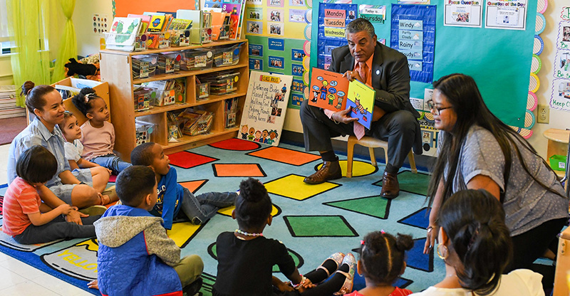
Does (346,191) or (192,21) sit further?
(192,21)

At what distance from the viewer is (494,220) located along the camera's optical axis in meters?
1.52

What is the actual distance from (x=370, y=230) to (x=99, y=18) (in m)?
4.57

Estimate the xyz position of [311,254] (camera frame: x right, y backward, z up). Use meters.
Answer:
(0.14, -2.98, -0.56)

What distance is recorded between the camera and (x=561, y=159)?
3.64 m

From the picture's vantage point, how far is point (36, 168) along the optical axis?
115 inches

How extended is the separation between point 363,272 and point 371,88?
204cm

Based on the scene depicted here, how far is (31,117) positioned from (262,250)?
2.88m

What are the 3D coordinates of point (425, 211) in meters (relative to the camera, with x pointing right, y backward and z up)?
(0.88, -3.61, -0.40)

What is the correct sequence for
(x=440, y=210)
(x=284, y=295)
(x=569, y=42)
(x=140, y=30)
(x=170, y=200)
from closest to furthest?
(x=440, y=210) → (x=284, y=295) → (x=170, y=200) → (x=569, y=42) → (x=140, y=30)

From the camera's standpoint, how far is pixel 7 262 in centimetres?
294

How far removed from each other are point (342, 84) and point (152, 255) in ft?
7.01

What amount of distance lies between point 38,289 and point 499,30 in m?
3.29

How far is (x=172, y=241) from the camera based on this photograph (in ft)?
7.98

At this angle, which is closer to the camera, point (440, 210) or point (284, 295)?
point (440, 210)

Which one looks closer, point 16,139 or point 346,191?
point 16,139

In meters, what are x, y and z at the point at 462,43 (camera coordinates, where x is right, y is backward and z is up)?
(1.28, -4.14, 0.75)

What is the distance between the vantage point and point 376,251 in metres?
1.88

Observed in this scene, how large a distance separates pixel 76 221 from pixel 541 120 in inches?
122

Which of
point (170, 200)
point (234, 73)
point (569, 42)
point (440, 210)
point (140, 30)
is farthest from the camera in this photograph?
point (234, 73)

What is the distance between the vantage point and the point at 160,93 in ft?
15.5

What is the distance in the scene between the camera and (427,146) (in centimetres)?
450

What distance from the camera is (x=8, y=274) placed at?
9.24 ft
